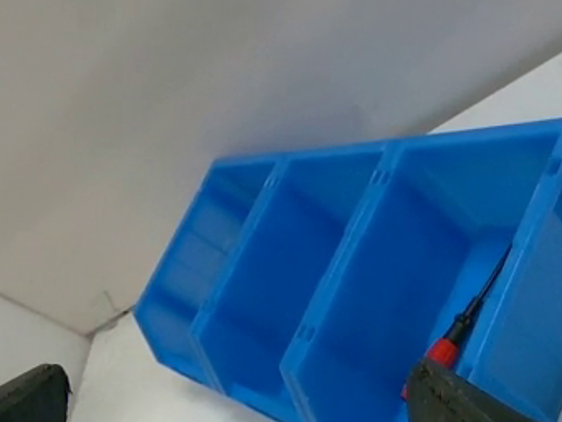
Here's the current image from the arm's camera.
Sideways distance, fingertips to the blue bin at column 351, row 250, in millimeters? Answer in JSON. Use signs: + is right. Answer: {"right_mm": 75}
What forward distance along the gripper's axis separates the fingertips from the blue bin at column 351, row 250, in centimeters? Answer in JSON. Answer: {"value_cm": 24.8}
